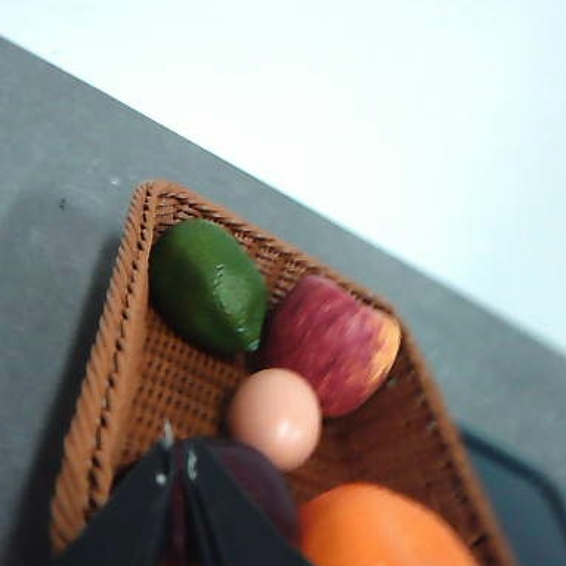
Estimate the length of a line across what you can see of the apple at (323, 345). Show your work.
True size ≈ 7.0 cm
Edge pixels: (272, 315), (384, 382)
Apparent size = √((384 - 272)² + (382 - 315)²) = 131 px
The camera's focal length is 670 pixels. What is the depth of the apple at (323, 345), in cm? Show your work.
Distance from the camera = focal length × true size / apparent size = 670 × 7.0 / 131 = 35.8 cm
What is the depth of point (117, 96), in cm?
69.7
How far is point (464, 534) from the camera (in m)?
0.298
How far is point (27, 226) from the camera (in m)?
0.413
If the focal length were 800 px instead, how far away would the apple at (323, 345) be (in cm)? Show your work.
Distance from the camera = focal length × true size / apparent size = 800 × 7.0 / 131 = 42.7 cm
